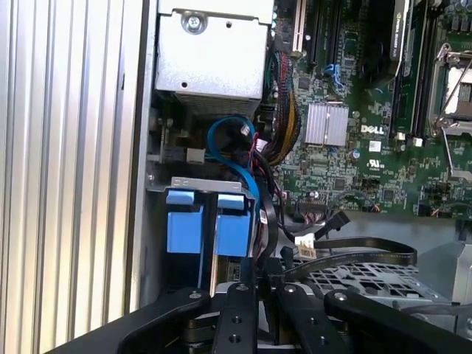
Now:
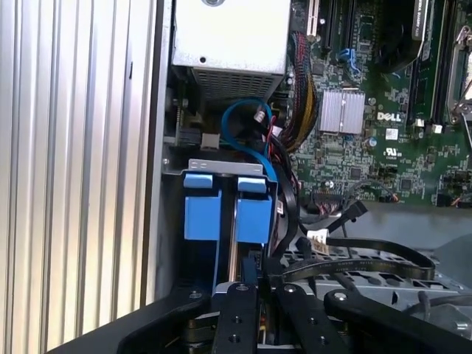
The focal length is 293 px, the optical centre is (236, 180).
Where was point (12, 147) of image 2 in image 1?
[7, 156]
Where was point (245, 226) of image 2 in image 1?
[225, 240]
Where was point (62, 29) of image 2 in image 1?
[56, 41]
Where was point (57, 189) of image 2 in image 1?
[51, 196]
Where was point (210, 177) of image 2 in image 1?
[192, 194]
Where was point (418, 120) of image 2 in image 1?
[399, 134]
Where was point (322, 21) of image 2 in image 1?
[308, 37]
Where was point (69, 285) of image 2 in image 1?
[62, 289]
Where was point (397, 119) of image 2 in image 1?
[380, 131]
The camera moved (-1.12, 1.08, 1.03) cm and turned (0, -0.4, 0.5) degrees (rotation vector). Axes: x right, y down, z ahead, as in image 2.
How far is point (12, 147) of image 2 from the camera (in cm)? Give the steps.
Same point in image 1: (7, 156)
Lens distortion: small
With the camera's turn undone = (7, 156) rotated by (0, 0.4, -0.5) degrees = (10, 158)
Parallax in y = 158 - 147 = 11 px
Pixels from centre = 158 - 180 = -22 px
Depth = (focal length × move down - pixels from centre × move ahead) / parallax = (293 × 1.08 - (-22) × 1.03) / 11 = (316.44 - (-22.66)) / 11 = 339.1 / 11 = 30.8 cm
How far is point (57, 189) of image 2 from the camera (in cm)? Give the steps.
Same point in image 1: (51, 196)
Lens distortion: small
With the camera's turn undone = (51, 196) rotated by (0, 0.4, -0.5) degrees = (54, 198)
Parallax in y = 198 - 189 = 9 px, too small to triangulate
Depth by eye ≈ 32.1 cm
